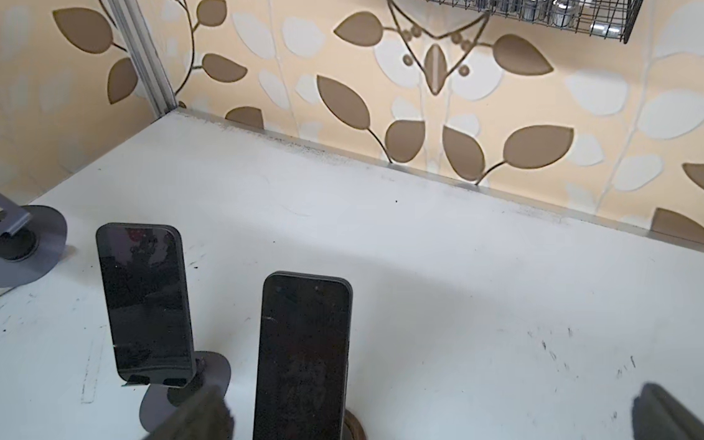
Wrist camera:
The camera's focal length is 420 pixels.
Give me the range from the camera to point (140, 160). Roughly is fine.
79 centimeters, roughly.

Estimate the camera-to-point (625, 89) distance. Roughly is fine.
Depth: 47 centimeters.

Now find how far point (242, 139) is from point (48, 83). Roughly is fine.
That's roughly 31 centimeters.

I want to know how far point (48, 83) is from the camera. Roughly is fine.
Somewhere near 78 centimeters.

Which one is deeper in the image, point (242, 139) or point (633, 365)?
The farther one is point (242, 139).

